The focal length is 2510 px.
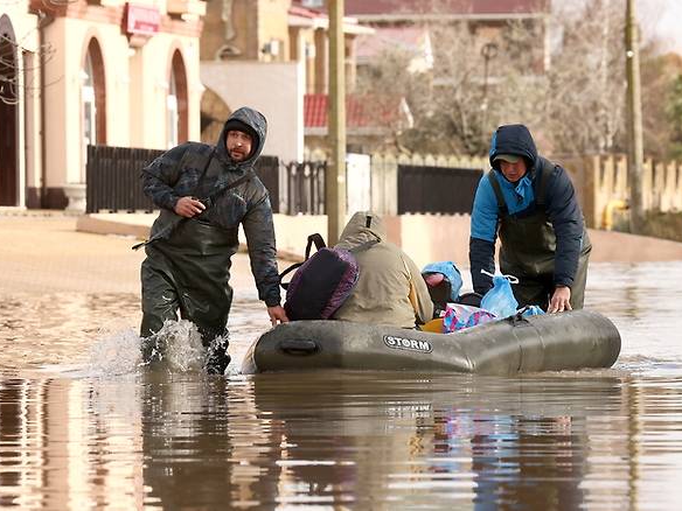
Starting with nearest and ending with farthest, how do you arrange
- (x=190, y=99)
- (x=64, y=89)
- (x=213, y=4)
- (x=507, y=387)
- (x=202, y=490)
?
(x=202, y=490) → (x=507, y=387) → (x=64, y=89) → (x=190, y=99) → (x=213, y=4)

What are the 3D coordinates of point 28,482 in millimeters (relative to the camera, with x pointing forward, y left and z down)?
(9379, 1167, 848)

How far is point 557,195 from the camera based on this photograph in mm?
16146

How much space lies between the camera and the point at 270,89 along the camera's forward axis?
62.3m

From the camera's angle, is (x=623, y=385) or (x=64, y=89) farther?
(x=64, y=89)

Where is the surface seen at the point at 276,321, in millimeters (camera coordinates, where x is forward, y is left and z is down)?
(15288, 394, 402)

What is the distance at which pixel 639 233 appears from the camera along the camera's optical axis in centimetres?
5546

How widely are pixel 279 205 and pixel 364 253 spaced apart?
91.9 ft

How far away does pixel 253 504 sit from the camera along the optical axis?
869 cm

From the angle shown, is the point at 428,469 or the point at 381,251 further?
the point at 381,251

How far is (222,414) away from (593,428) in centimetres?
201

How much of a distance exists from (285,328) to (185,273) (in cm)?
74

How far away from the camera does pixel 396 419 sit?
12.1 metres

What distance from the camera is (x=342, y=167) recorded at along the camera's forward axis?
3459cm

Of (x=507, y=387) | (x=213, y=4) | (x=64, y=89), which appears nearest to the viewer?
(x=507, y=387)

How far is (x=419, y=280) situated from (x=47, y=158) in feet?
101

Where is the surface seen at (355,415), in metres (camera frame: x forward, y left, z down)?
(12.26, -0.07, 0.78)

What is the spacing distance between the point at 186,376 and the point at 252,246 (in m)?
0.94

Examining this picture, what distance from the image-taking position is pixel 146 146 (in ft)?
167

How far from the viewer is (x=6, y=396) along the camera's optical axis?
13985mm

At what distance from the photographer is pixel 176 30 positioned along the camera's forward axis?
177 ft

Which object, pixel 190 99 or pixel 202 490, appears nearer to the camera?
pixel 202 490

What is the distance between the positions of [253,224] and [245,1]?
6225 centimetres
